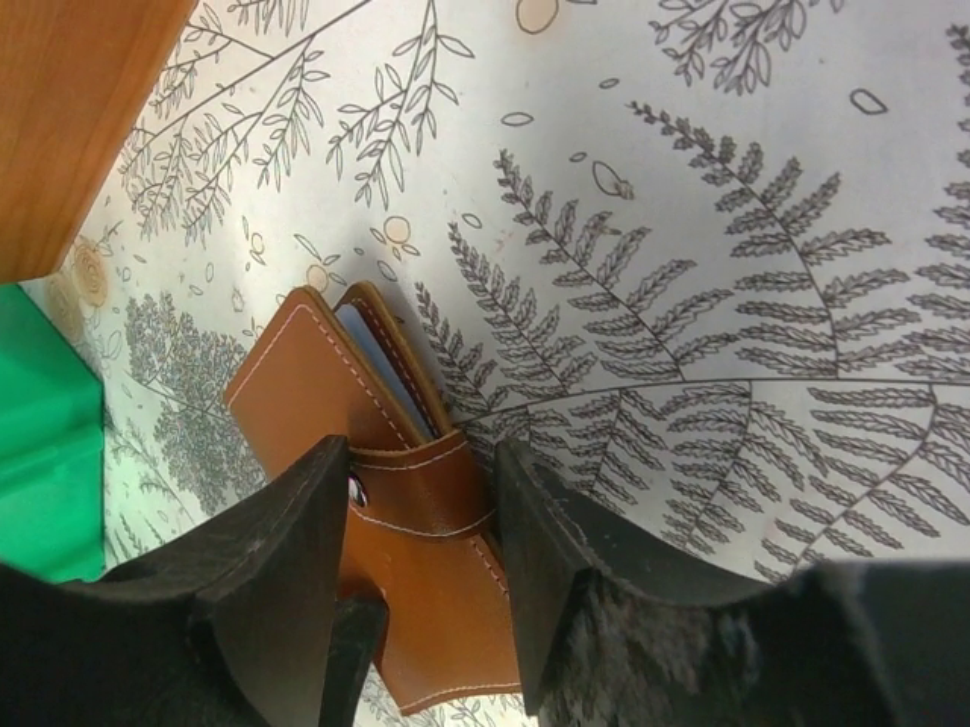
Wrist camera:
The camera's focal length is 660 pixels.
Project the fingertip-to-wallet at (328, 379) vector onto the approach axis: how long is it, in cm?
1.9 centimeters
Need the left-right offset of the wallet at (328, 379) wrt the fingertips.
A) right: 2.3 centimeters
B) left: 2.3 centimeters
B)
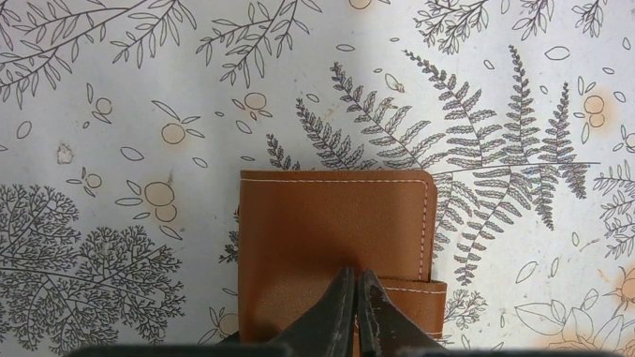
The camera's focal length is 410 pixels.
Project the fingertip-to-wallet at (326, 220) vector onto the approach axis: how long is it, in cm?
1.7 centimeters
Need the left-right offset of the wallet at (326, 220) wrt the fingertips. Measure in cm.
left: 1.1 centimeters
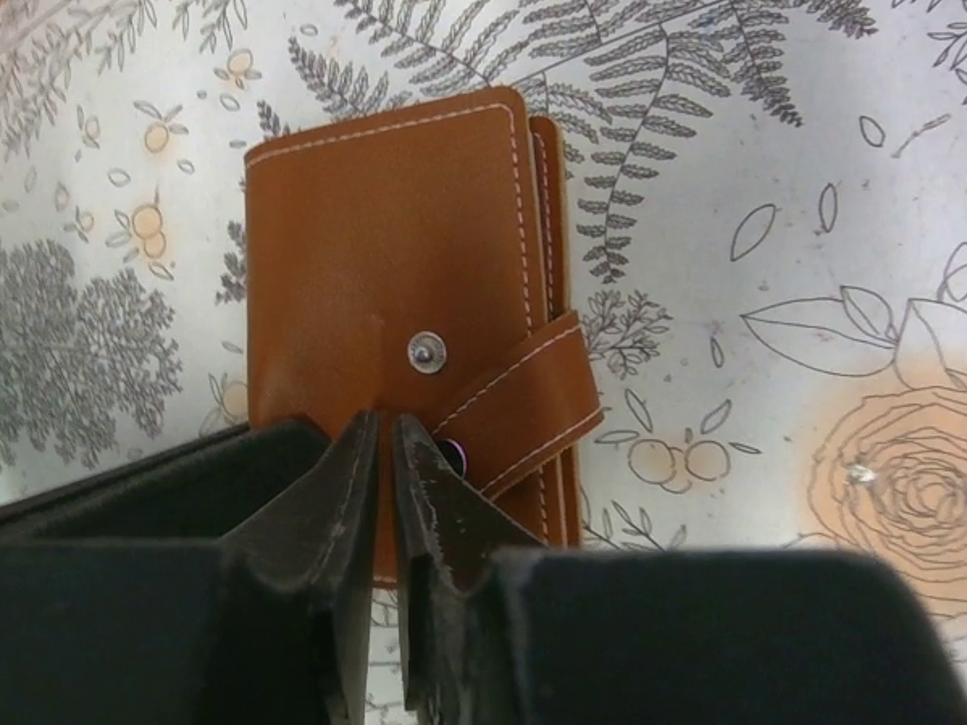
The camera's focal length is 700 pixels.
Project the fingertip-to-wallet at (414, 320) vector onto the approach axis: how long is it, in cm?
1.7 centimeters
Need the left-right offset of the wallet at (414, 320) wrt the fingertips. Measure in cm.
right: 0.6 centimeters
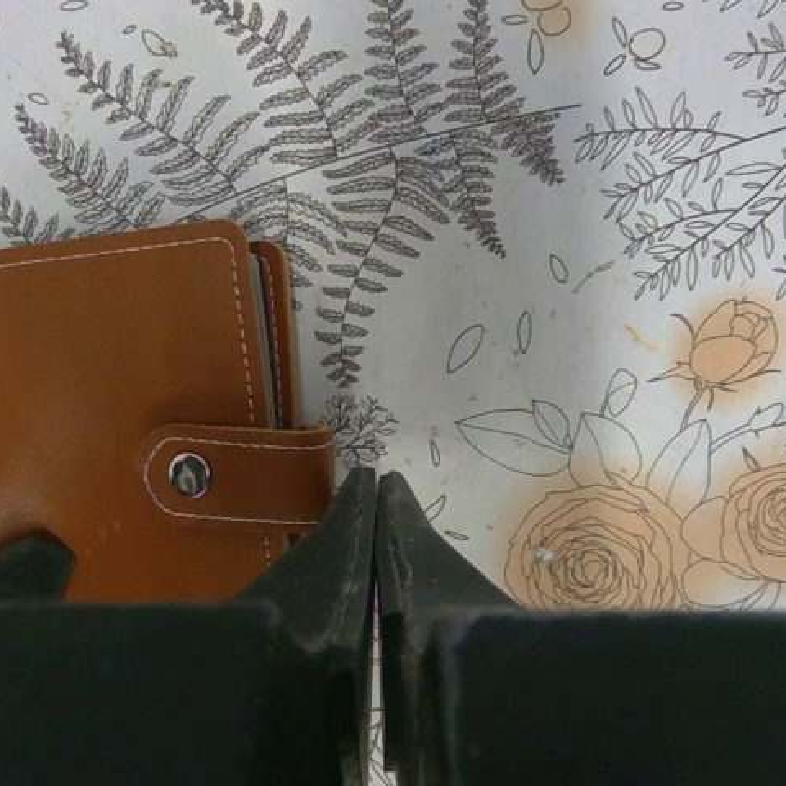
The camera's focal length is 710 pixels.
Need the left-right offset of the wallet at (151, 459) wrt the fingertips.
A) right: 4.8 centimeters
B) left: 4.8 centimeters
B)
